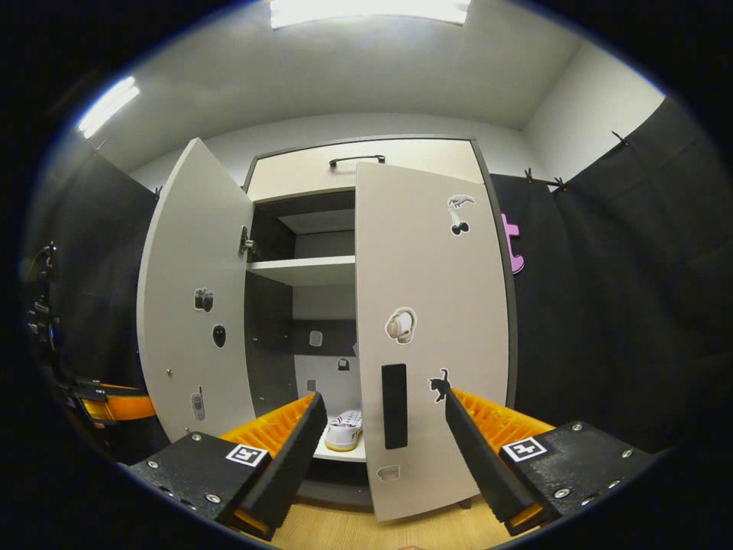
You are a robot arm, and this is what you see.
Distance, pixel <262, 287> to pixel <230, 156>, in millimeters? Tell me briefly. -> In the real scene, pixel <262, 287> and pixel <230, 156> are separated by 1789 mm, point to point.
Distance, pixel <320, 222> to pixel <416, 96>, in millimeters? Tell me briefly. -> In the real scene, pixel <320, 222> and pixel <416, 96> are separated by 1579 mm, point to point.
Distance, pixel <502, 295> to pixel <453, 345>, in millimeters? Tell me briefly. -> In the real scene, pixel <502, 295> and pixel <453, 345> are separated by 125 mm, point to point.
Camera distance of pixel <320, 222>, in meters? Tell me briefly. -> Pixel <320, 222> sits 0.63 m from the camera.
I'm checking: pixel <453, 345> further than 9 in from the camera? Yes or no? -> Yes
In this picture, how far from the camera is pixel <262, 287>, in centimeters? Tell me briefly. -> The z-distance from the camera to pixel <262, 287> is 53 cm.
